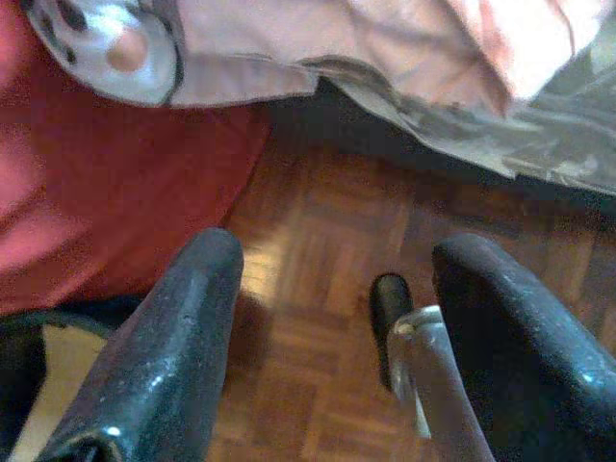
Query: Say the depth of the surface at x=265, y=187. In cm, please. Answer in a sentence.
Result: Seen from the camera, the surface at x=265, y=187 lies at a depth of 69.9 cm.
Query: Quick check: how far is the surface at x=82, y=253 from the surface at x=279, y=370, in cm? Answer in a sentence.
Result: distance from the surface at x=82, y=253 to the surface at x=279, y=370 is roughly 39.4 cm
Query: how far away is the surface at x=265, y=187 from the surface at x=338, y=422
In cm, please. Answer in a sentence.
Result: distance from the surface at x=338, y=422 to the surface at x=265, y=187 is roughly 43.1 cm
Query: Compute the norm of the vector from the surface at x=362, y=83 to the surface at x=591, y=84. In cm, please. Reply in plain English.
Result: Straight-line distance, the surface at x=362, y=83 to the surface at x=591, y=84: 17.3 cm.
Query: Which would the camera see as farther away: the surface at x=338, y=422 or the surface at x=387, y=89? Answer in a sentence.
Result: Depth comparison of the surface at x=338, y=422 and the surface at x=387, y=89: the farther is the surface at x=338, y=422.
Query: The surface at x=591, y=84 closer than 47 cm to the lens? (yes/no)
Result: yes
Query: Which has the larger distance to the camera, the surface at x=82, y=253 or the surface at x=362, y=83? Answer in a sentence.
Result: Between the surface at x=82, y=253 and the surface at x=362, y=83, the object deeper in the scene is the surface at x=82, y=253.
